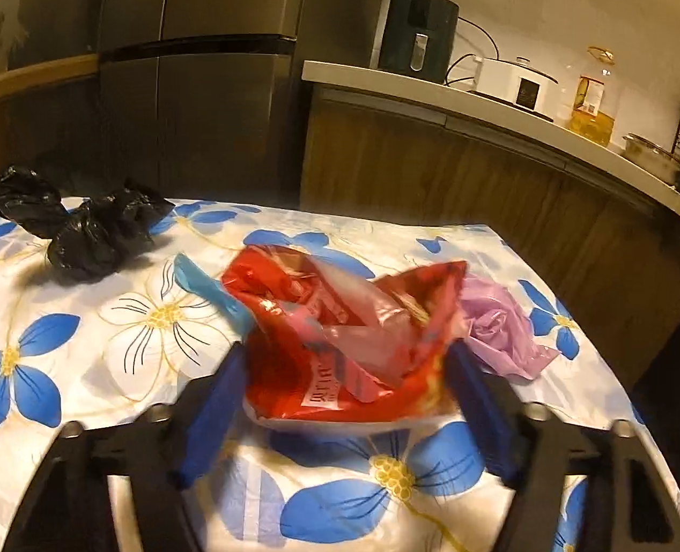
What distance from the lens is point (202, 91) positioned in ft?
2.073

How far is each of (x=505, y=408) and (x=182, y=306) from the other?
0.180m

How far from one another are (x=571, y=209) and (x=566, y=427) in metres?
0.760

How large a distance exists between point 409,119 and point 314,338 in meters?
0.685

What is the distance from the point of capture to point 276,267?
0.105 m

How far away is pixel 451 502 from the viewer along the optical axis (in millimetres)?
114

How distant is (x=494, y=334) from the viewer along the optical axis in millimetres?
193

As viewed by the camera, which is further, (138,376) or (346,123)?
(346,123)

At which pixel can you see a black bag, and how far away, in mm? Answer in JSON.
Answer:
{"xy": [86, 229], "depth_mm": 169}

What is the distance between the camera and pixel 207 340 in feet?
0.559

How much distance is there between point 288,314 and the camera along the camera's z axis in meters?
0.098

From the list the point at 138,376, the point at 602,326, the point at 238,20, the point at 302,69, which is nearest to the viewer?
the point at 138,376

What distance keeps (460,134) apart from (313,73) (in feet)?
1.167

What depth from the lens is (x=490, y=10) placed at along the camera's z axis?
80.9 cm

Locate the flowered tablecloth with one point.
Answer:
(54, 343)

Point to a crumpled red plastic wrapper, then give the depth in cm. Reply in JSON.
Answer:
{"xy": [349, 337], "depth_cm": 10.2}

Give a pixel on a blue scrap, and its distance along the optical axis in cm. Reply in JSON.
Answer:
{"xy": [204, 288], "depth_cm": 19.4}

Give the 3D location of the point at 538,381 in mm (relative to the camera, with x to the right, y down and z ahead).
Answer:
(139, 76, 196)

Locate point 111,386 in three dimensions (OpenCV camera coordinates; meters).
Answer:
(-0.115, 0.056, 0.131)

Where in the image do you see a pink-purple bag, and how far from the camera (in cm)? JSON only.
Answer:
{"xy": [502, 332], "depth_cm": 19.3}

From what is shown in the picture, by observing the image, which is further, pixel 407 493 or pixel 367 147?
pixel 367 147

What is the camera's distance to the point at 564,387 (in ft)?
0.634
